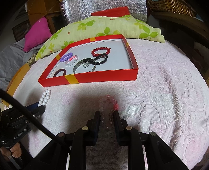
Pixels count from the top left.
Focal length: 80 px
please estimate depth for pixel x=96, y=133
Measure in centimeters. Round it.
7cm

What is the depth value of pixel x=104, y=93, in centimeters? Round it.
15cm

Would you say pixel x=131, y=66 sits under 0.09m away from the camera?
nope

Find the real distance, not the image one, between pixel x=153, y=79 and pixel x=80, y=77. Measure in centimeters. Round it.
16cm

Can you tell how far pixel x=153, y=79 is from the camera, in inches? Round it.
6in

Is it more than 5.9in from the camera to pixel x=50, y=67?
yep

